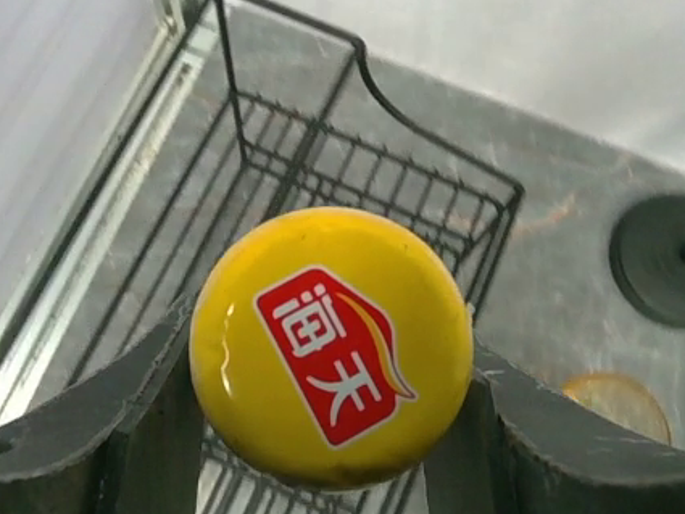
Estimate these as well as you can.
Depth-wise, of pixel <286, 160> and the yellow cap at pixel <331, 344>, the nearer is the yellow cap at pixel <331, 344>.
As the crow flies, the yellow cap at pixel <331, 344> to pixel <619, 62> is 50.9 centimeters.
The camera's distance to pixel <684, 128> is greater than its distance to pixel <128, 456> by 48.9 centimeters.
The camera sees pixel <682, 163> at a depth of 60.5 centimeters.
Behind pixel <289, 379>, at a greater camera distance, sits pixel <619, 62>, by 43.7 centimeters.
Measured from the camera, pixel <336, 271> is 8.4 centimeters away.
